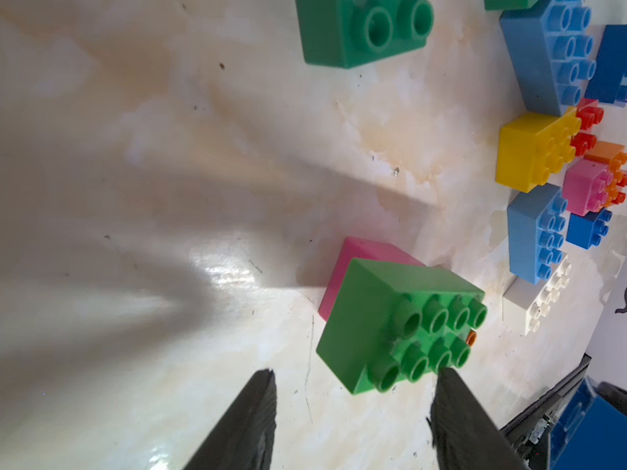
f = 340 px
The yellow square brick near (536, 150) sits 6 inches from the gripper's fingertips.
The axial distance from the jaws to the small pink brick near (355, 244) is 2 inches.
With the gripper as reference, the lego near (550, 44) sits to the right.
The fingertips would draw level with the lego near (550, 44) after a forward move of 4 inches.
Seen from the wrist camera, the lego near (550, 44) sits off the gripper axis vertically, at 3 inches up.
